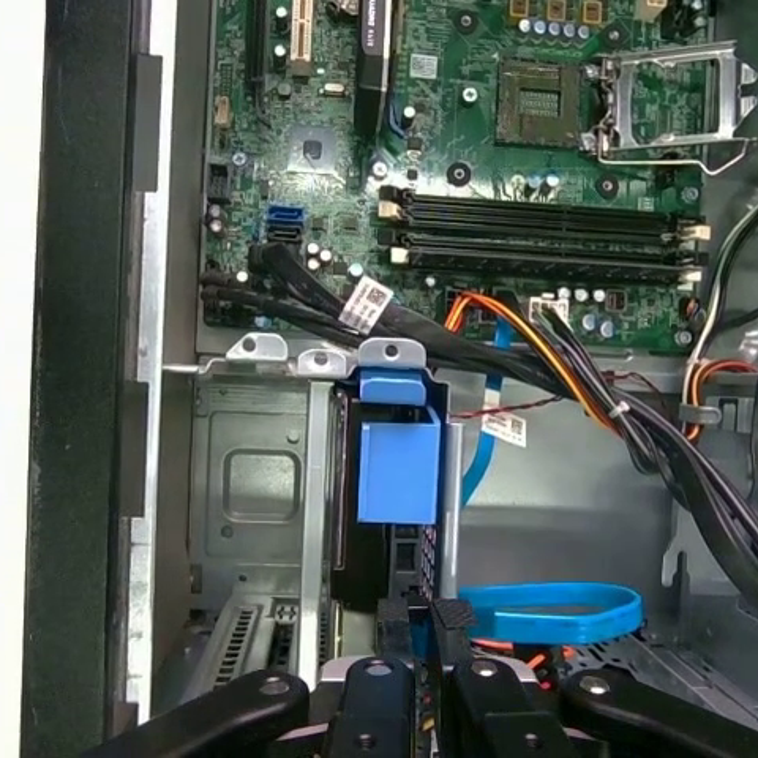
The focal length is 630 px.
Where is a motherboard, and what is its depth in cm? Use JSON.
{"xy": [406, 141], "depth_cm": 30.4}
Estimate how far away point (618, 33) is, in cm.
31.0
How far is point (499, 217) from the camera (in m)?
0.30
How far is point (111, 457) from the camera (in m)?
0.14
